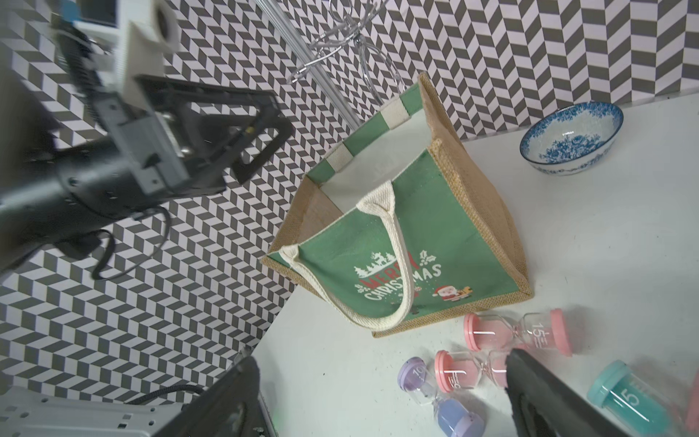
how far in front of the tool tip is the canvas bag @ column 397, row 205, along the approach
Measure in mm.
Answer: 148mm
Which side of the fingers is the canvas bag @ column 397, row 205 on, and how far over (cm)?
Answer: 2.6cm right
